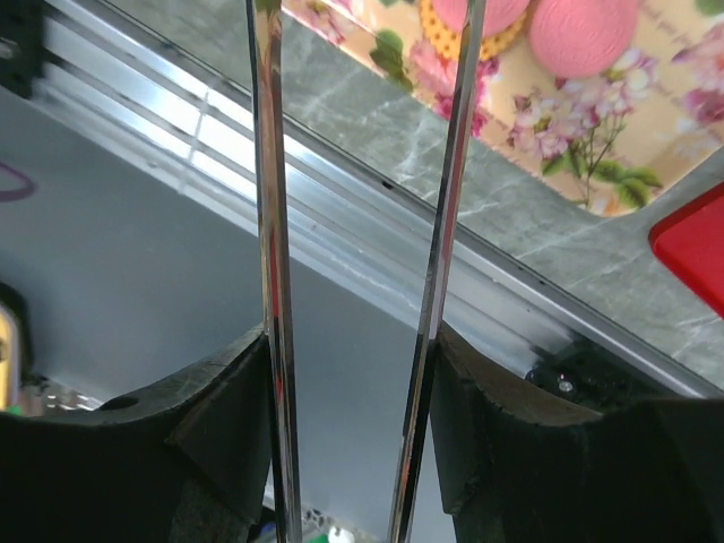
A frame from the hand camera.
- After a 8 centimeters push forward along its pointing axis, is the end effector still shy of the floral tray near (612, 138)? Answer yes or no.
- Yes.
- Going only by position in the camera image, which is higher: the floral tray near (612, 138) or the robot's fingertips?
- The floral tray near (612, 138).
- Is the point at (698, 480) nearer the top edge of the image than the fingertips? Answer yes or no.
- No.
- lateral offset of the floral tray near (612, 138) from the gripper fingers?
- Right: 13.0 centimeters.
